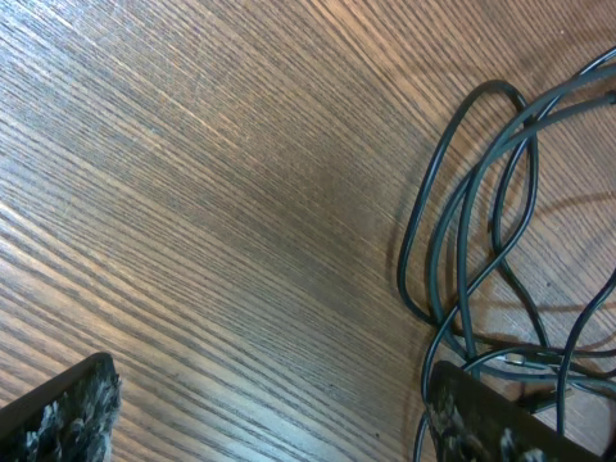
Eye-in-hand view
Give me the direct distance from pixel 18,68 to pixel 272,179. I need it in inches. 3.7
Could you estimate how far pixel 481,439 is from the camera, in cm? 7.5
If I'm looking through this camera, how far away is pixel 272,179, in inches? 6.5
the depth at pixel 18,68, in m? 0.127
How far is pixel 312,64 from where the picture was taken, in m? 0.156
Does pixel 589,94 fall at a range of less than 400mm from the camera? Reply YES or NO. YES
